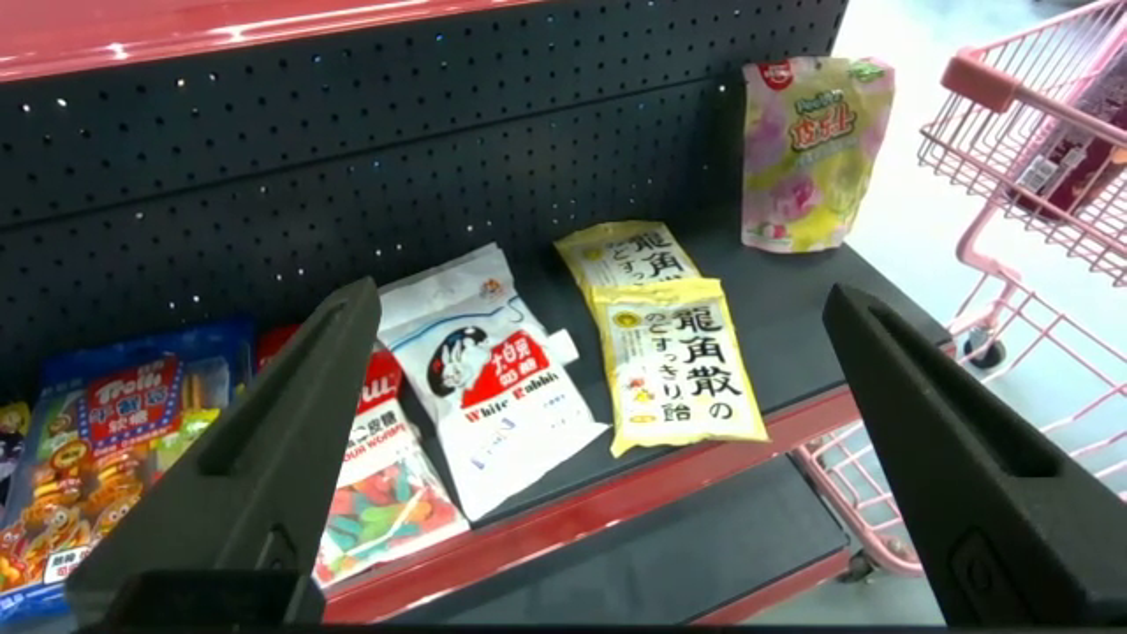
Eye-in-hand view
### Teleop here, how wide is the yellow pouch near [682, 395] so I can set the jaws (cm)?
12.1 cm.

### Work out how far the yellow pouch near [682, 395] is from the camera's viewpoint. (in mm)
498 mm.

